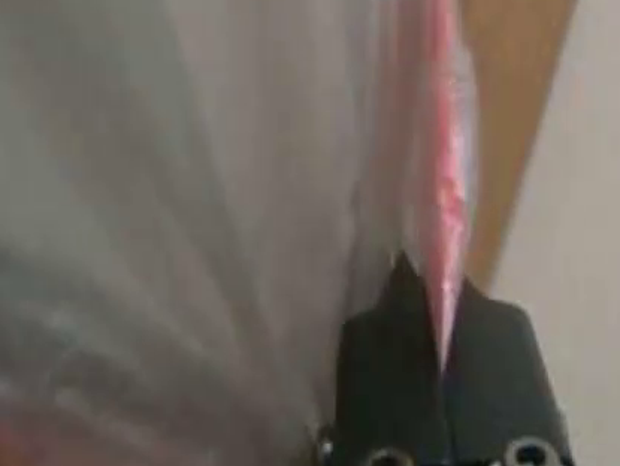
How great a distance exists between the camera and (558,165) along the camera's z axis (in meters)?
0.594

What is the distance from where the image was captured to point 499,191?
586 millimetres

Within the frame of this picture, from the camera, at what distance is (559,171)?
1.951 ft

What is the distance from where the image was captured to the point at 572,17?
1.888 ft

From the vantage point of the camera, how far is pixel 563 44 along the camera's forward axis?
0.582 m

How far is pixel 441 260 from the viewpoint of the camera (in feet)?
0.380

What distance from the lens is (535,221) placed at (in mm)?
612

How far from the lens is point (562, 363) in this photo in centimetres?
61.0
